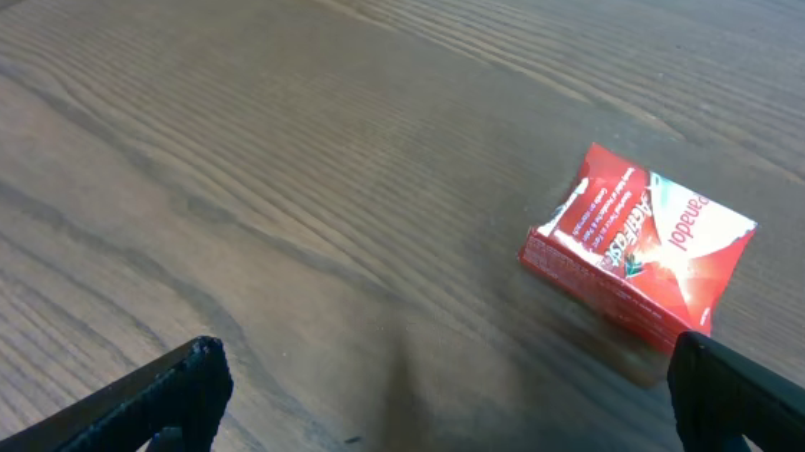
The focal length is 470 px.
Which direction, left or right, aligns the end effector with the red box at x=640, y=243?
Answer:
Right.
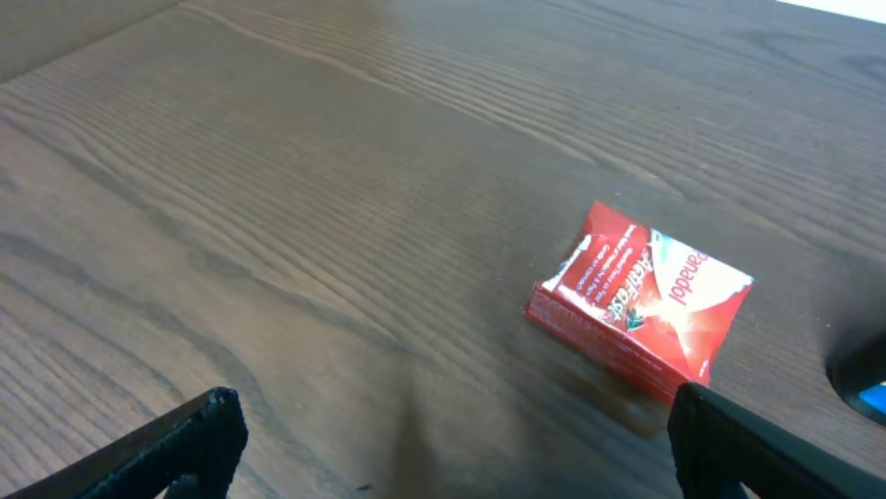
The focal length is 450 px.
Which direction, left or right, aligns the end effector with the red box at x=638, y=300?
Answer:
Right.
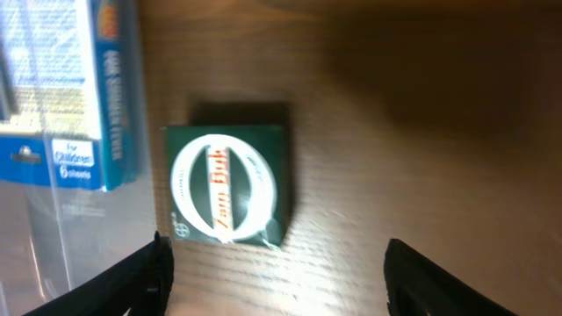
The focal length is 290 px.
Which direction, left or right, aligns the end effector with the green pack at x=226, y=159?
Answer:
Left.
